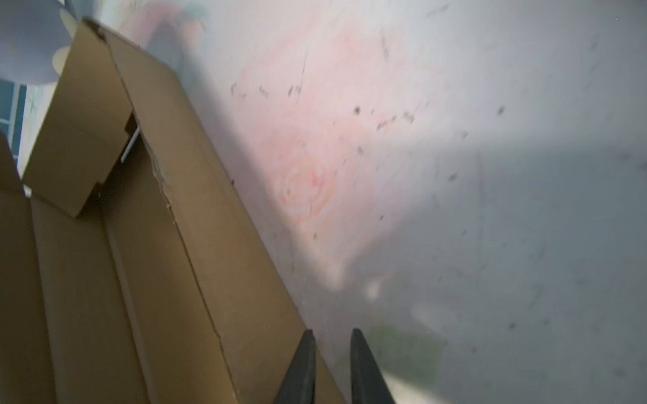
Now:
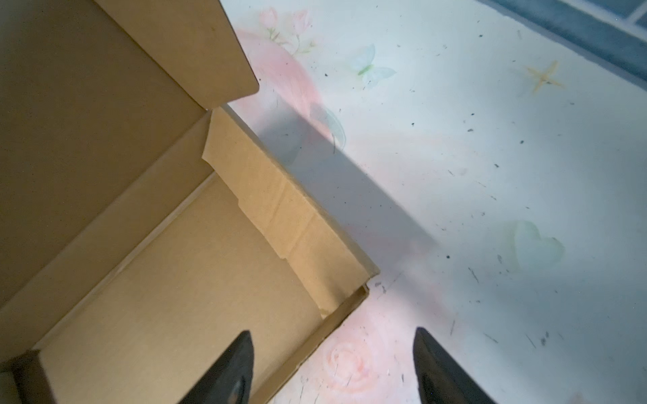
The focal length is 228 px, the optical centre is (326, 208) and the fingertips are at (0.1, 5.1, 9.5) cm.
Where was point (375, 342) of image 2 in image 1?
[315, 143]
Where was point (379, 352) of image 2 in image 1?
[324, 149]
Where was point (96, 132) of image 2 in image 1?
out of view
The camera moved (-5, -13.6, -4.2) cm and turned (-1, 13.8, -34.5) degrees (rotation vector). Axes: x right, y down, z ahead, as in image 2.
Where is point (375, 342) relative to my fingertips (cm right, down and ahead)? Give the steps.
Match in image 1: (315, 143)
Lens distortion: small
With the camera's turn undone = (315, 143) rotated by (1, -13.8, 34.5) degrees = (303, 127)
Parallax in y = 127 − 342 = -215 px
Pixels from centre = 127 − 208 = -81 px
Depth = (focal length × move down − pixels from centre × move ahead) ÷ parallax = (228 × (-13.6) − (-81) × (-4.2)) ÷ (-215) = (-3100.8 − 340.2) ÷ (-215) = -3441 ÷ (-215) = 16.0 cm
Right of the camera ≈ 3.4 cm
Down from the camera ≈ 8.7 cm
From the fingertips = (right, down, depth) − fingertips = (3.4, 8.7, 16.0) − (0.1, 5.1, 9.5) = (3.3, 3.6, 6.5) cm
Between the fingers? no
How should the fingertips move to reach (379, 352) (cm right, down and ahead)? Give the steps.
Match in image 1: (324, 149)
Lens distortion: small
With the camera's turn undone = (324, 149) rotated by (1, -13.8, 34.5) degrees = (307, 137)
Parallax in y = 137 − 352 = -215 px
Pixels from centre = 137 − 208 = -71 px
Depth = (focal length × move down − pixels from centre × move ahead) ÷ parallax = (228 × (-13.6) − (-71) × (-4.2)) ÷ (-215) = (-3100.8 − 298.2) ÷ (-215) = -3399 ÷ (-215) = 15.8 cm
Right of the camera ≈ 3.7 cm
Down from the camera ≈ 9.3 cm
From the fingertips = (right, down, depth) − fingertips = (3.7, 9.3, 15.8) − (0.1, 5.1, 9.5) = (3.6, 4.2, 6.3) cm
Between the fingers? no
